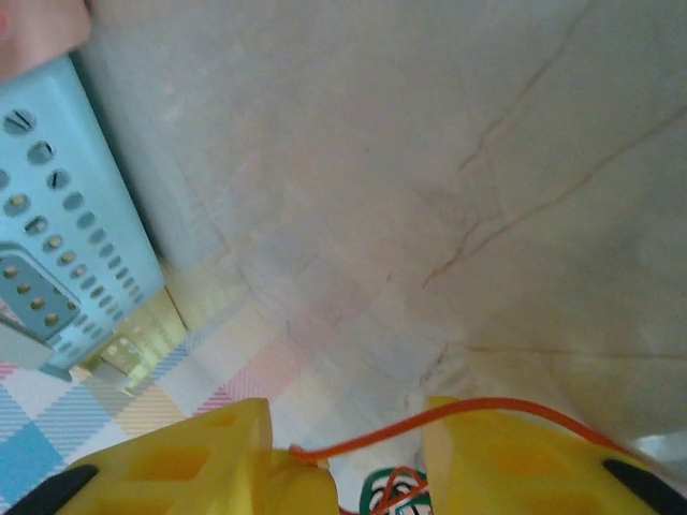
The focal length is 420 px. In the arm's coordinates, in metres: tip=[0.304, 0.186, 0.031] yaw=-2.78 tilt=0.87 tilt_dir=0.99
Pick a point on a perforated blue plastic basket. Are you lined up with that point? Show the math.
Perforated blue plastic basket: pixel (79, 267)
Going straight down, the gripper lands at: (403, 354)
Gap right in the image ~ -0.146 m
Gap up in the image ~ -0.058 m (measured in the arm's xy plane; from this camera angle, the point appears above the landing spot)
Image right, in the arm's axes = (cos(yaw), sin(yaw)) = (cos(-2.78), sin(-2.78)) = (-0.935, -0.354)
Image up, in the arm's axes = (-sin(yaw), cos(yaw)) = (0.354, -0.935)
Move = gap right * image right + gap up * image up = -0.146 * (-0.935, -0.354) + (-0.058) * (0.354, -0.935) = (0.116, 0.106) m
Target = tip + move = (0.304, 0.186) + (0.116, 0.106) = (0.420, 0.292) m
Distance to move = sqrt(0.116**2 + 0.106**2) = 0.157 m
Lined up (within 0.02 m)? 0.157 >= 0.02, so no
